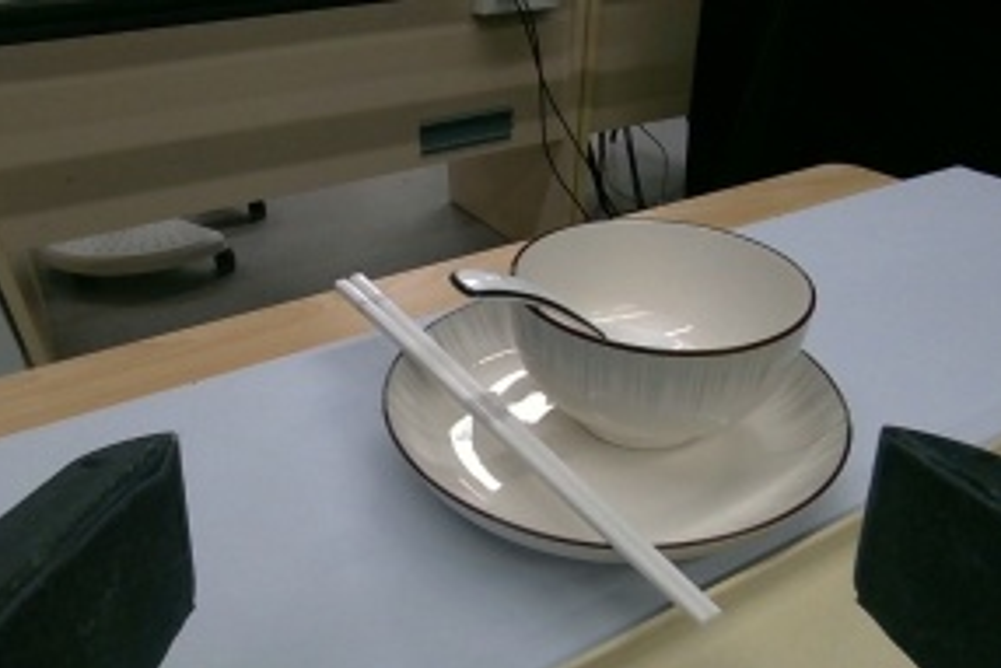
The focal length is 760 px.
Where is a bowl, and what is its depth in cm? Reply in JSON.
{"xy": [698, 302], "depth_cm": 32.6}
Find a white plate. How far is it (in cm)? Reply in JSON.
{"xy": [705, 491], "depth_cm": 28.8}
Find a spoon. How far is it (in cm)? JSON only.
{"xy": [484, 285], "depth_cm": 25.7}
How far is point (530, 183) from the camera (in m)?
1.732
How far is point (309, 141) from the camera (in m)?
1.343
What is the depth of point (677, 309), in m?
0.330
